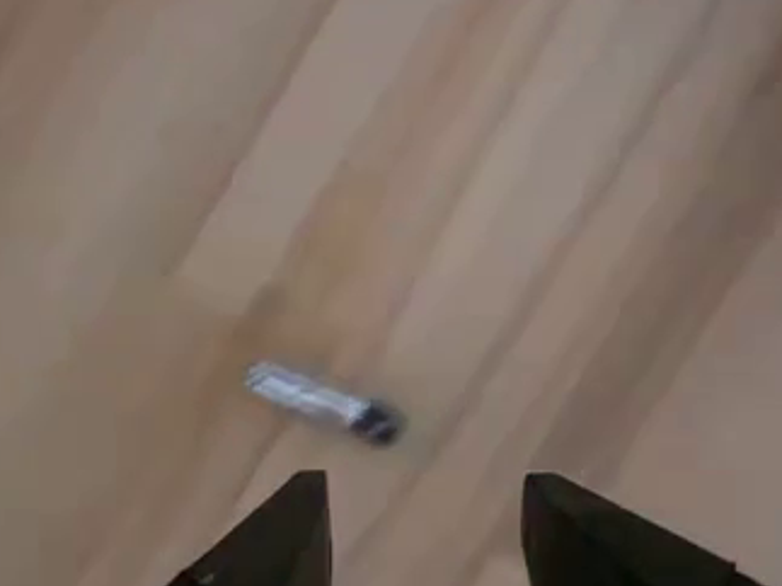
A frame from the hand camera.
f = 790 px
Along the camera's viewing axis, the silvery battery is 218 mm out.
For alignment with the silvery battery, the direction of travel is left.
